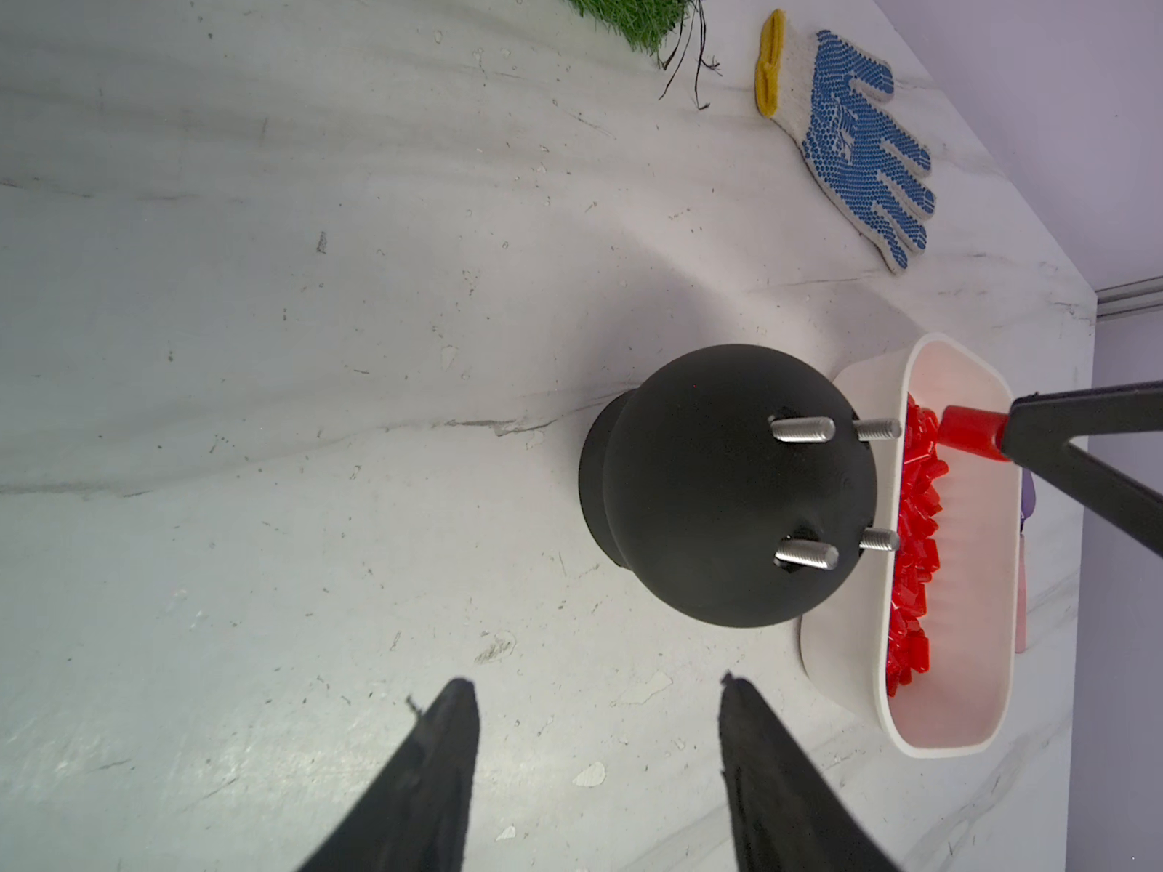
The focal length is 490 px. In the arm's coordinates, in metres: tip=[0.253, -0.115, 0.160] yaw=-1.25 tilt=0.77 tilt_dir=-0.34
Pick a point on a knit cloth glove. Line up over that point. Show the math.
Knit cloth glove: at (824, 89)
Where the gripper would land: (442, 583)
Gap right in the image ≈ 0.265 m
Gap up in the image ≈ 0.318 m
Image right, in the arm's axes = (cos(yaw), sin(yaw)) = (cos(-1.25), sin(-1.25)) = (0.315, -0.949)
Image up, in the arm's axes = (-sin(yaw), cos(yaw)) = (0.949, 0.315)
Move = gap right * image right + gap up * image up = 0.265 * (0.315, -0.949) + 0.318 * (0.949, 0.315) = (0.385, -0.151) m
New position = tip + move = (0.253, -0.115) + (0.385, -0.151) = (0.638, -0.266) m
Distance to move = sqrt(0.385^2 + (-0.151)^2) = 0.414 m
Lined up to begin with (within 0.02 m)? 0.414 >= 0.02, so no
